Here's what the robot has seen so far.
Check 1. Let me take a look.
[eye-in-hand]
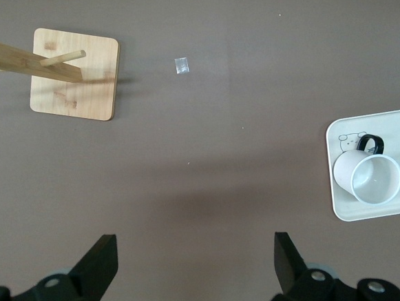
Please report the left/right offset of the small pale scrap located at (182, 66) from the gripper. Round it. Left 0.05 meters
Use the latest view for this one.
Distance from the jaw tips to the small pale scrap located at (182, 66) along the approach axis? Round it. 0.38 meters
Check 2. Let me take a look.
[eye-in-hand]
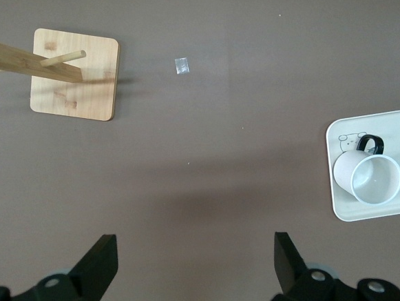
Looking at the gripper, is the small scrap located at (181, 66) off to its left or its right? Left
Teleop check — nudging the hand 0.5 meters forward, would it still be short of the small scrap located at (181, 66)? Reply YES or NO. NO
